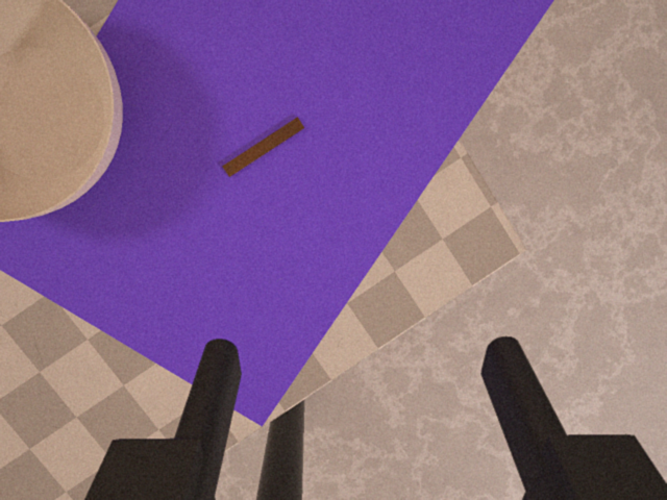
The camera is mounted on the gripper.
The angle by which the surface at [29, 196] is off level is 48 deg.
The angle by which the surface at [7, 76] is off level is 0 deg.
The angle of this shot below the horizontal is 83 deg.
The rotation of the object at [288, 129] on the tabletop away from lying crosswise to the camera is 33 deg.
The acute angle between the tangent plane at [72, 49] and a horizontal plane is 42 deg.
